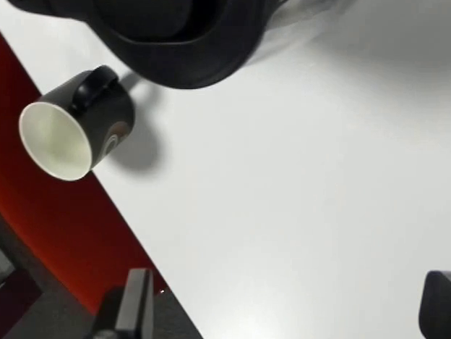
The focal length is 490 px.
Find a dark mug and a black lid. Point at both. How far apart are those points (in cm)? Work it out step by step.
Dark mug: at (70, 143), depth ≈ 54.6 cm
Black lid: at (176, 17), depth ≈ 21.6 cm
Offset in the image plane ≈ 12.6 cm
Depth offset = 54.6 - 21.6 = 33.0 cm
Total distance = √(offset in the image plane² + depth offset²) = √(12.6² + 33.0²) = 35.3 cm
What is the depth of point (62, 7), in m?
0.253
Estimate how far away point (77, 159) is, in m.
0.541
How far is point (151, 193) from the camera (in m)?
0.616
